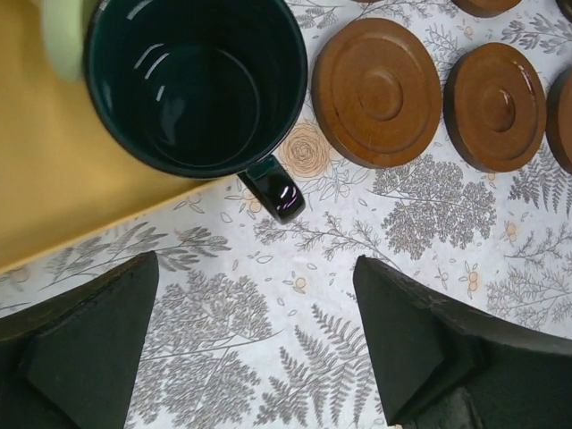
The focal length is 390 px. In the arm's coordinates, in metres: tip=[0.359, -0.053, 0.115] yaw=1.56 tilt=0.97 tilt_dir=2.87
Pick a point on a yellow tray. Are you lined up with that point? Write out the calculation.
Yellow tray: pixel (11, 179)
Where the gripper would land if it went straight down: (202, 255)
Gap right in the picture ≈ -0.106 m
Gap up in the picture ≈ 0.043 m
Picture right, in the arm's axes = (cos(yaw), sin(yaw)) = (cos(1.56), sin(1.56)) = (0.011, 1.000)
Picture up, in the arm's axes = (-sin(yaw), cos(yaw)) = (-1.000, 0.011)
Move = gap right × picture right + gap up × picture up = -0.106 × (0.011, 1.000) + 0.043 × (-1.000, 0.011) = (-0.044, -0.106) m
Goal = tip + move = (0.359, -0.053) + (-0.044, -0.106) = (0.315, -0.159) m
Distance to move = √((-0.044)² + (-0.106)²) = 0.115 m
Lined up (within 0.02 m)? 0.115 ≥ 0.02, so no
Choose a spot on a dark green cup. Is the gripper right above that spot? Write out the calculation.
Dark green cup: pixel (195, 63)
Where the gripper would land if it went straight down: (202, 255)
Gap right in the picture ≈ -0.011 m
Gap up in the picture ≈ 0.109 m
Picture right, in the arm's axes = (cos(yaw), sin(yaw)) = (cos(1.56), sin(1.56)) = (0.011, 1.000)
Picture up, in the arm's axes = (-sin(yaw), cos(yaw)) = (-1.000, 0.011)
Move = gap right × picture right + gap up × picture up = -0.011 × (0.011, 1.000) + 0.109 × (-1.000, 0.011) = (-0.109, -0.010) m
Goal = tip + move = (0.359, -0.053) + (-0.109, -0.010) = (0.250, -0.063) m
Distance to move = √((-0.109)² + (-0.010)²) = 0.109 m
Lined up (within 0.02 m)? 0.109 ≥ 0.02, so no
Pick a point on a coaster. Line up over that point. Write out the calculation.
Coaster: pixel (495, 106)
Where the gripper would land if it went straight down: (202, 255)
Gap right in the picture ≈ 0.251 m
Gap up in the picture ≈ 0.123 m
Picture right, in the arm's axes = (cos(yaw), sin(yaw)) = (cos(1.56), sin(1.56)) = (0.011, 1.000)
Picture up, in the arm's axes = (-sin(yaw), cos(yaw)) = (-1.000, 0.011)
Move = gap right × picture right + gap up × picture up = 0.251 × (0.011, 1.000) + 0.123 × (-1.000, 0.011) = (-0.120, 0.252) m
Goal = tip + move = (0.359, -0.053) + (-0.120, 0.252) = (0.239, 0.199) m
Distance to move = √((-0.120)² + 0.252²) = 0.279 m
Lined up to begin with (within 0.02 m)? 0.279 ≥ 0.02, so no
